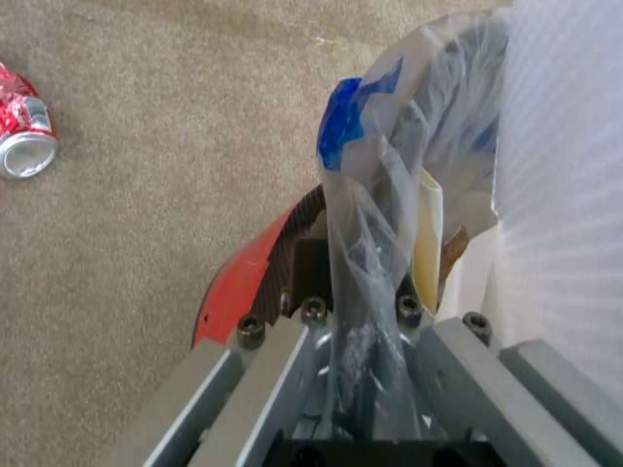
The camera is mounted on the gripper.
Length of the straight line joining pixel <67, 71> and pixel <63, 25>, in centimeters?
5.1

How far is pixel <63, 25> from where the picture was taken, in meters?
0.404

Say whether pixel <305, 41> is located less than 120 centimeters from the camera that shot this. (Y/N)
Y

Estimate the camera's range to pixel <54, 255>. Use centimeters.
34.4

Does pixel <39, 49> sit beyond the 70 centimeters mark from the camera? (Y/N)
N

